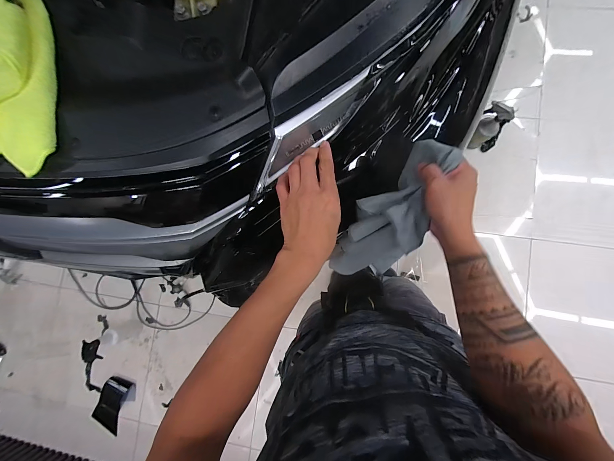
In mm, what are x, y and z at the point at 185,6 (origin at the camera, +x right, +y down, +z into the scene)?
(-163, -301, 351)

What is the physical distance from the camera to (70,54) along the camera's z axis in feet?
1.19

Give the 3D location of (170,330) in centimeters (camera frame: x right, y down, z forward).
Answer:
(-78.4, 57.5, 150.5)

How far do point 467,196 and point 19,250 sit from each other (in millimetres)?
869

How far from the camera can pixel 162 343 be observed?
1.51m

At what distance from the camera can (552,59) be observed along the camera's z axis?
146.2cm

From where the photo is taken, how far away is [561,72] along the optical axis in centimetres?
143.8

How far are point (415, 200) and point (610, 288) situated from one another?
189.1 centimetres

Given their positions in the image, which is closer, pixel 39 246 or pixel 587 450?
pixel 587 450

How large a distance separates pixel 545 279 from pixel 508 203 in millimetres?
601

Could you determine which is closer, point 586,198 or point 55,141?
point 55,141

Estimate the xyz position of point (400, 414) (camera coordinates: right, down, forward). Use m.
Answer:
(0.072, 0.142, 0.201)

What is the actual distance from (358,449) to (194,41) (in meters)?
0.47

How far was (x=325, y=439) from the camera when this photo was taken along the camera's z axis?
19.7cm

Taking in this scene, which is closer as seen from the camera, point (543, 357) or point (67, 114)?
point (543, 357)

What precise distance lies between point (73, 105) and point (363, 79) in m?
0.38

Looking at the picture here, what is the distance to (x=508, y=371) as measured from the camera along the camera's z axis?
262 millimetres

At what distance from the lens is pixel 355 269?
47.2cm

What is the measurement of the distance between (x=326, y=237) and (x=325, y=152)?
0.351 ft

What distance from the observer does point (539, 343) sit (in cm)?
26.4

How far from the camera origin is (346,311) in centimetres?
47.9

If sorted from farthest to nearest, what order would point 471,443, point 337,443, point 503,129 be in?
point 503,129 → point 337,443 → point 471,443

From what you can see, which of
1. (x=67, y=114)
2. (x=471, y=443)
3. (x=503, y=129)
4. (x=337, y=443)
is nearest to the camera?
(x=471, y=443)
